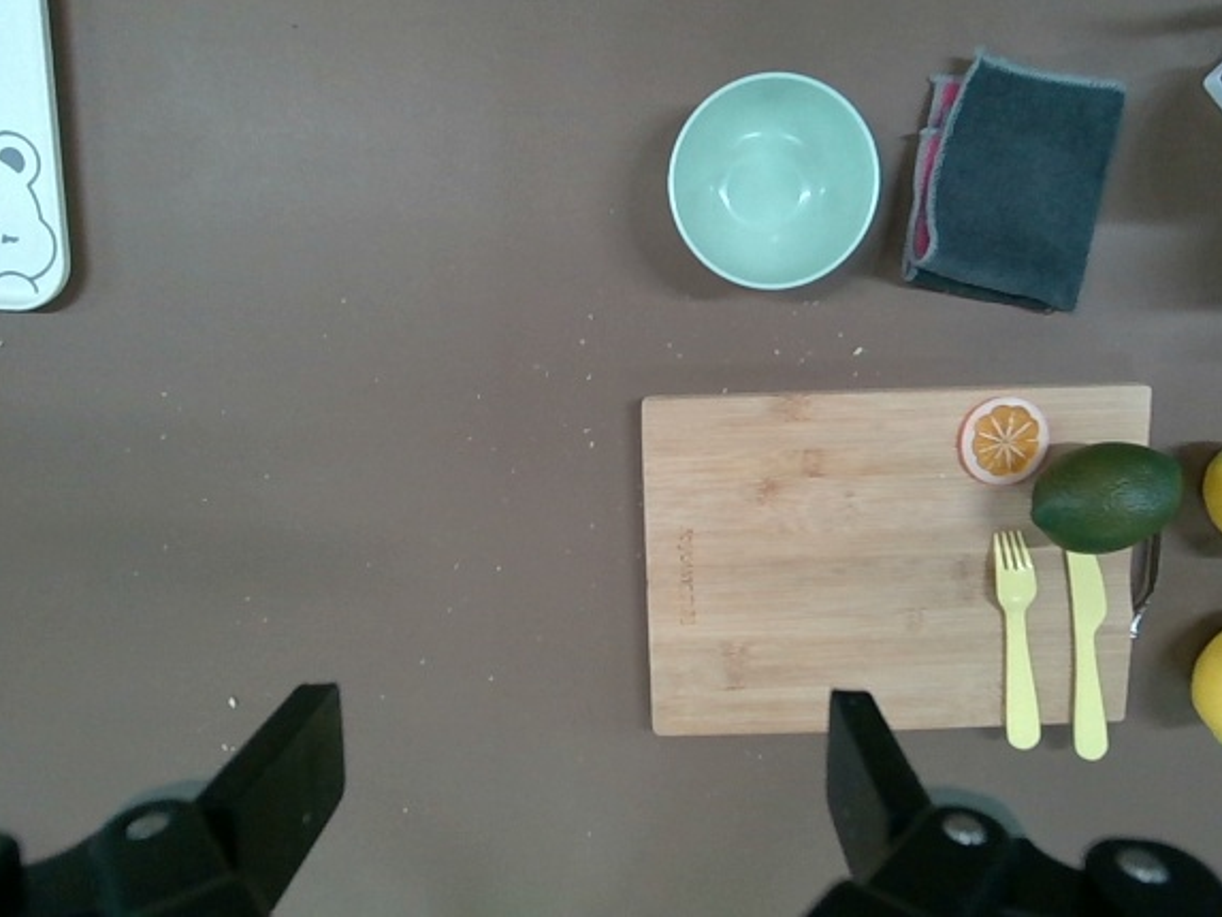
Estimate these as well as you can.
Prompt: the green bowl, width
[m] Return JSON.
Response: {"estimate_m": 0.120}

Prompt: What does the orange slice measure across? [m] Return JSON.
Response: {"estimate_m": 0.056}

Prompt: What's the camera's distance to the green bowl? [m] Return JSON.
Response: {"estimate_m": 0.498}

